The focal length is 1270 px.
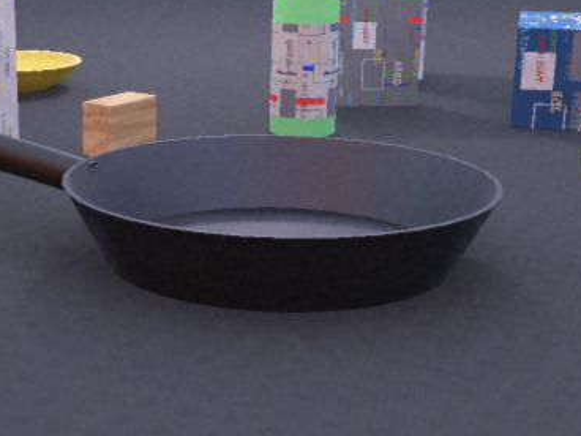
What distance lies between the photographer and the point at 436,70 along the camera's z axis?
4.621 ft

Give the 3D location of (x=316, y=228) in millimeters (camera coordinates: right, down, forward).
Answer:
(15, 6, 758)

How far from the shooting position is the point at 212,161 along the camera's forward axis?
80.3cm

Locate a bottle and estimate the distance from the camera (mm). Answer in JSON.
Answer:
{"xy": [305, 46], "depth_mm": 1021}

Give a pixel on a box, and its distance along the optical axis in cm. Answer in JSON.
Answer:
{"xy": [378, 7], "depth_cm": 115.9}

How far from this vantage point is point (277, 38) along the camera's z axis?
1.031m

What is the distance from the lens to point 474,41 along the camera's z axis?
165.1 cm

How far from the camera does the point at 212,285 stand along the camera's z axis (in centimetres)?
61.6

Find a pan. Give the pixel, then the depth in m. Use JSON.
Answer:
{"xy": [242, 202], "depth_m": 0.801}

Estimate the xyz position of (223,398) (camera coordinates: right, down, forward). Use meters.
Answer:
(-0.027, 0.074, 0.517)

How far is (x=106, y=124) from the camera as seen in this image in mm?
935

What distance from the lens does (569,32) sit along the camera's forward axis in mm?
1070

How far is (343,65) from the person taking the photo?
1169 millimetres
